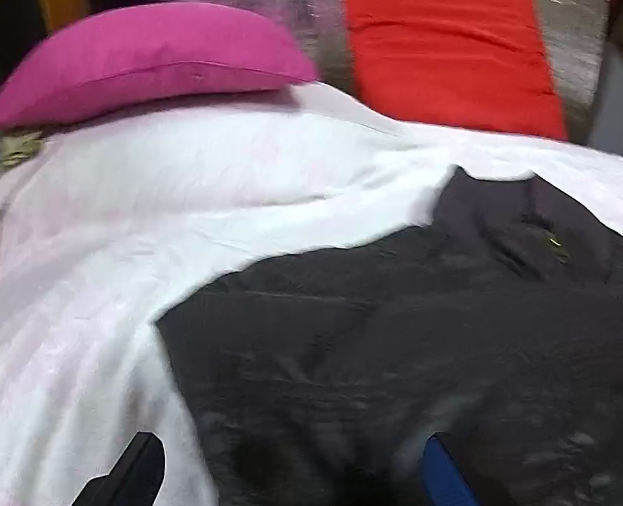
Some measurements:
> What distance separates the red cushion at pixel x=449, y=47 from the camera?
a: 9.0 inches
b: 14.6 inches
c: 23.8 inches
c: 23.8 inches
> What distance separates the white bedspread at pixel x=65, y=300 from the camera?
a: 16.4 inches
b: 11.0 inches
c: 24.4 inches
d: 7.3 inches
b: 11.0 inches
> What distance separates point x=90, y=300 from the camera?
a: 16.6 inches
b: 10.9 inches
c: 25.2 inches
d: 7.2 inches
b: 10.9 inches
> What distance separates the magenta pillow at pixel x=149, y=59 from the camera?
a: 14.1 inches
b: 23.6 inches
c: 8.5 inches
a: 14.1 inches
